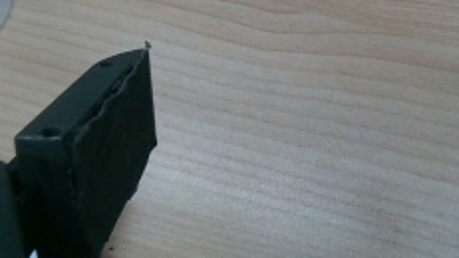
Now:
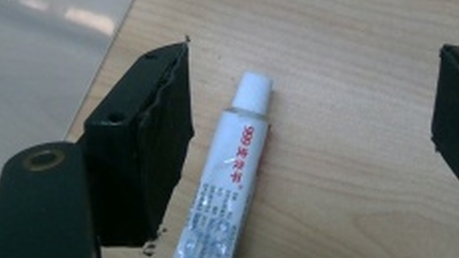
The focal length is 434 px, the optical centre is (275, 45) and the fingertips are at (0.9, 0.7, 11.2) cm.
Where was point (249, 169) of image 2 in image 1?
out of view
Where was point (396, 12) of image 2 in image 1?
[281, 90]
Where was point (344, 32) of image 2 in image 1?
[216, 117]
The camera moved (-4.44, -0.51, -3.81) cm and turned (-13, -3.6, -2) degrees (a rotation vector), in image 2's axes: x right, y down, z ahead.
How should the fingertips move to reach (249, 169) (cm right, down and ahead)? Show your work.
Same point in image 1: out of view, so can't triangulate
Estimated depth ≈ 17.0 cm
Right of the camera = (x - centre x) × depth / focal length = (249 - 275) × 17.0 / 434 = -1.0 cm
Down from the camera = (y - centre y) × depth / focal length = (169 - 45) × 17.0 / 434 = 4.9 cm
Offset = (right, down, depth) - fingertips = (-1.0, 4.9, 17.0) - (0.9, 0.7, 11.2) = (-1.9, 4.2, 5.8) cm
If I closed now, would that point be between the fingertips? no
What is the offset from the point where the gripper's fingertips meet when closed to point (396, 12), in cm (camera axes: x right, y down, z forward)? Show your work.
Same point in image 1: (281, 90)
Lens distortion: small
Without the rotation = (281, 90) rotated by (13, 3.6, 2) degrees = (309, -8)
Shift in x = 309 - 396 = -87 px
Pixels from centre = 309 - 275 = 34 px
Depth = (focal length × move right - pixels from centre × move ahead) / shift = (434 × (-4.44) - 34 × (-3.81)) / (-87) = (-1926.96 - (-129.54)) / (-87) = -1797.42 / (-87) = 20.7 cm
Right of the camera = (x - centre x) × depth / focal length = (396 - 275) × 20.7 / 434 = 5.8 cm
Down from the camera = (y - centre y) × depth / focal length = (12 - 45) × 20.7 / 434 = -1.6 cm
Offset = (right, down, depth) - fingertips = (5.8, -1.6, 20.7) - (0.9, 0.7, 11.2) = (4.9, -2.3, 9.5) cm
If I closed now, would that point be between the fingertips? no
